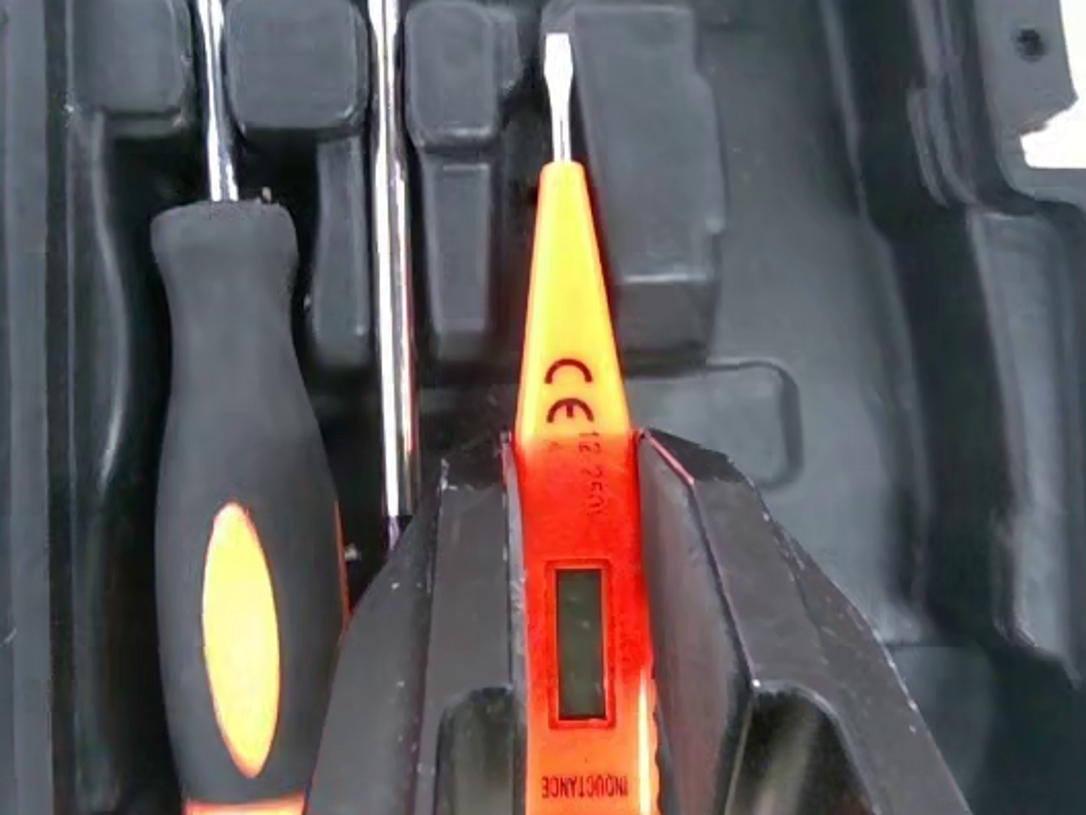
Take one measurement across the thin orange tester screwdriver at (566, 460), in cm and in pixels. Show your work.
True size: about 1.4 cm
Edges: (516, 461), (635, 459)
Size in pixels = sqrt((635 - 516)^2 + (461 - 459)^2) = 119 px
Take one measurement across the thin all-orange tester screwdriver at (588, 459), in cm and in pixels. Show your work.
True size: about 1.4 cm
Edges: (514, 461), (635, 459)
Size in pixels = sqrt((635 - 514)^2 + (461 - 459)^2) = 121 px
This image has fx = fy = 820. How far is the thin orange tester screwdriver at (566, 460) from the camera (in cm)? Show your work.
Distance = focal length * true size / size in pixels = 820 * 1.4 / 119 = 9.6 cm
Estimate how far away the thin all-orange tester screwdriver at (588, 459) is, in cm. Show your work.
Distance = focal length * true size / size in pixels = 820 * 1.4 / 121 = 9.5 cm
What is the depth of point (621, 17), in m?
0.11
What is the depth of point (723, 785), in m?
0.06
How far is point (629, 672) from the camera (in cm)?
9.3
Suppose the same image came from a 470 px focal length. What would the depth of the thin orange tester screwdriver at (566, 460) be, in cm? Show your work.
Distance = focal length * true size / size in pixels = 470 * 1.4 / 119 = 5.5 cm
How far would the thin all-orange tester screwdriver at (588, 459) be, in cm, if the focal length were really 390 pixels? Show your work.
Distance = focal length * true size / size in pixels = 390 * 1.4 / 121 = 4.5 cm
